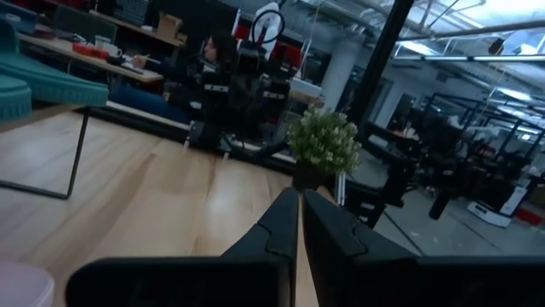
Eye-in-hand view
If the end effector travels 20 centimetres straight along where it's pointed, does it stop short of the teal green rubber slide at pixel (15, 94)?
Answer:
nope
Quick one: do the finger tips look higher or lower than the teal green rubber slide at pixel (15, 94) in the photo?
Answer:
lower
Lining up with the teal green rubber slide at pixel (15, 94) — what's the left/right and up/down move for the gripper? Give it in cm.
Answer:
left by 19.0 centimetres; up by 3.1 centimetres
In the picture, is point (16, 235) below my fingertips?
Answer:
yep
